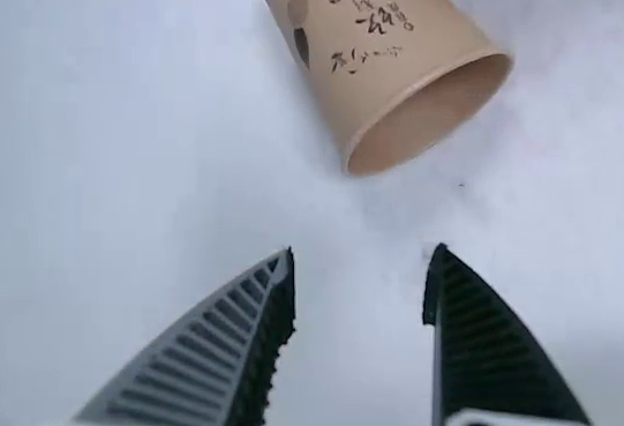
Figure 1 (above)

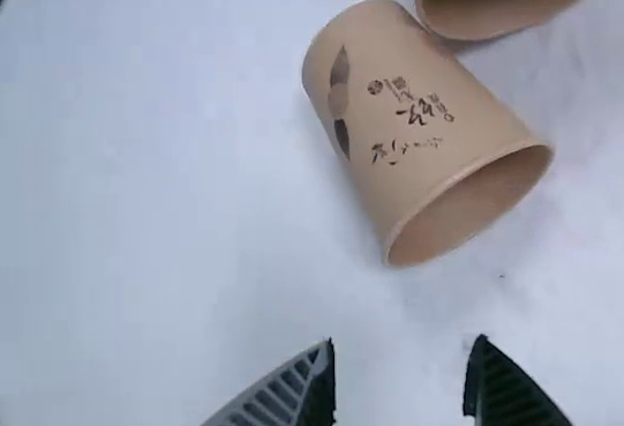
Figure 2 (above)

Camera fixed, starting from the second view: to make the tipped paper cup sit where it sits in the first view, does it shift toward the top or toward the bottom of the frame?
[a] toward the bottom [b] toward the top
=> b
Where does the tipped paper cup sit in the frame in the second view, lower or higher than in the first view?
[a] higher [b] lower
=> b
